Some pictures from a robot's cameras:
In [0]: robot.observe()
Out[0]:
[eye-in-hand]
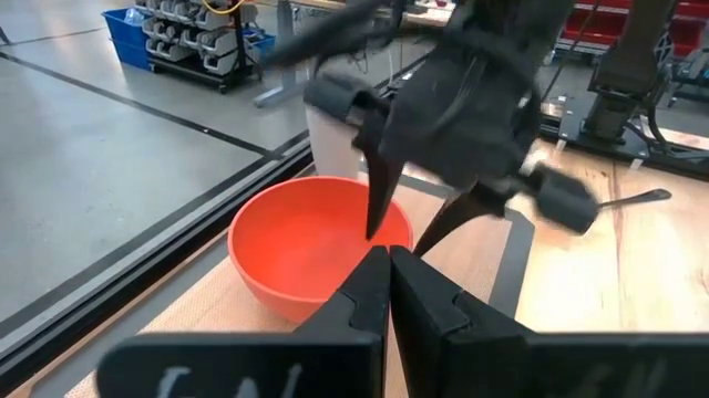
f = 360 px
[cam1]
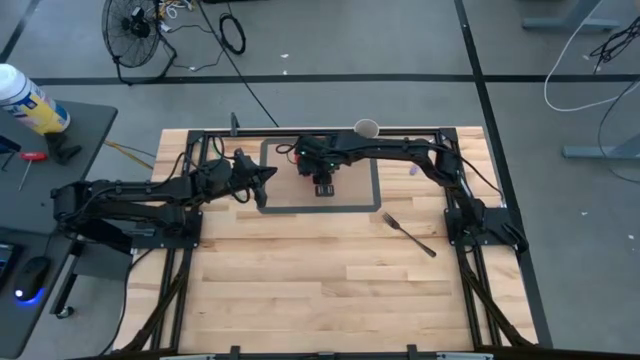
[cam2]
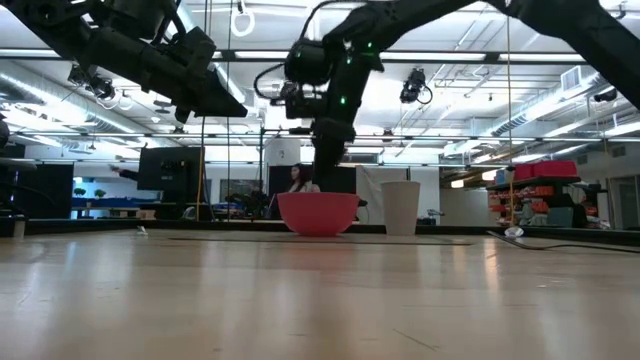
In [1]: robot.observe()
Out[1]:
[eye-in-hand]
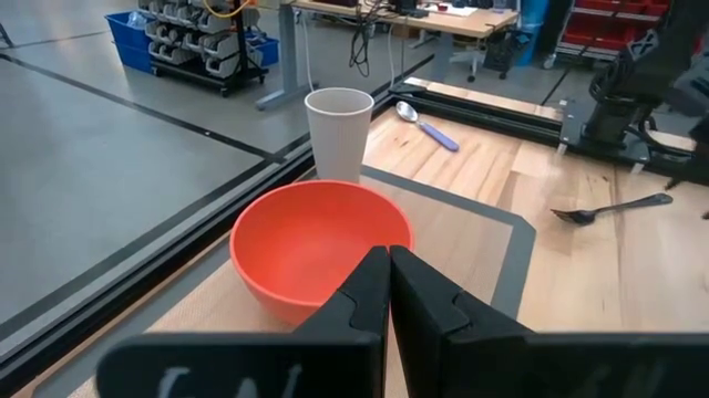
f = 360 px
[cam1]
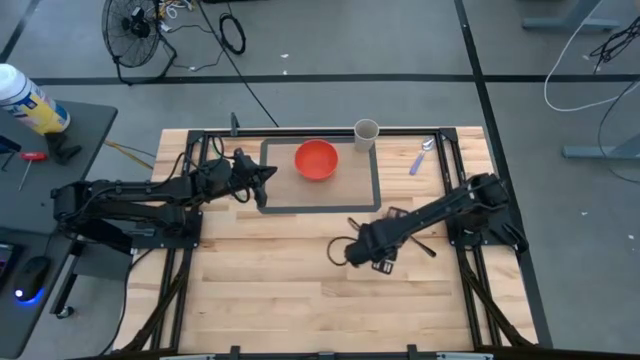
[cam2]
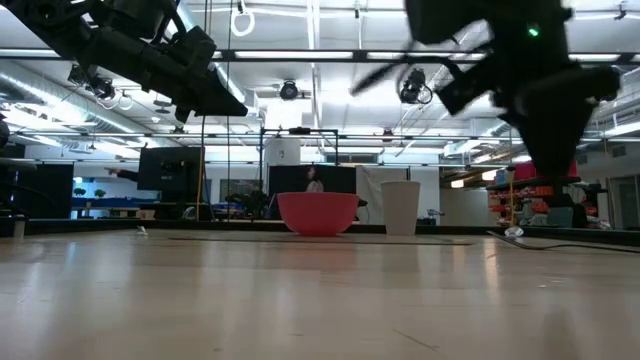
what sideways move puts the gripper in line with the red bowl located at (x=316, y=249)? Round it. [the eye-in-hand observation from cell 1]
2 in to the left.
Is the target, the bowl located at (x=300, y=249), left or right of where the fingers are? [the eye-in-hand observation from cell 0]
Left.
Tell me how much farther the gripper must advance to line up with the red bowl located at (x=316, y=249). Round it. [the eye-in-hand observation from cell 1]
9 in.
